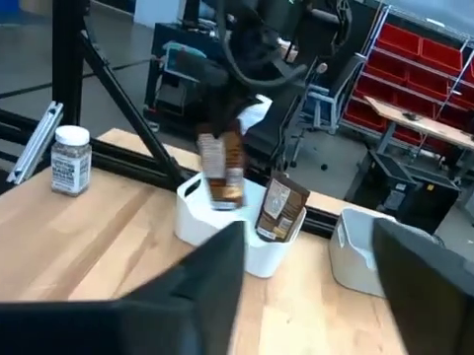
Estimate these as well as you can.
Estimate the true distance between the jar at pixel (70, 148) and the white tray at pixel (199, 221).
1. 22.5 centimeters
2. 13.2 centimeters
1. 22.5 centimeters
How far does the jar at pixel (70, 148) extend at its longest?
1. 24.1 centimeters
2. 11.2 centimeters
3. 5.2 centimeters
2. 11.2 centimeters
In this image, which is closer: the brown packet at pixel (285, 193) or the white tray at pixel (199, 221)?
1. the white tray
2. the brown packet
1. the white tray
